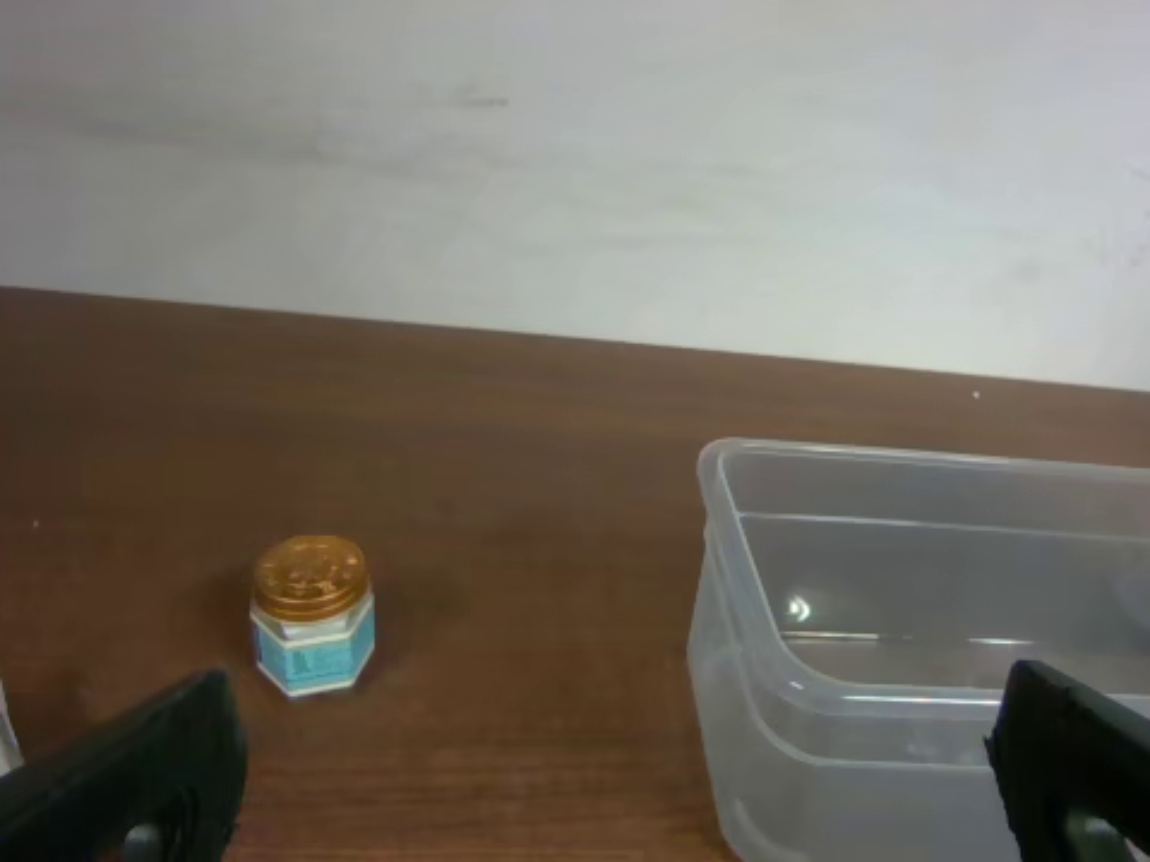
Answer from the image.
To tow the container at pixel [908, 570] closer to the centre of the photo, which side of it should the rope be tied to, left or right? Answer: Left.
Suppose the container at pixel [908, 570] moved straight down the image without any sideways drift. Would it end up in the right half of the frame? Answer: Yes.
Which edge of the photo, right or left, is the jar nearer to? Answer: Left.
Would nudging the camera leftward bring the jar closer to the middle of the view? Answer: Yes.
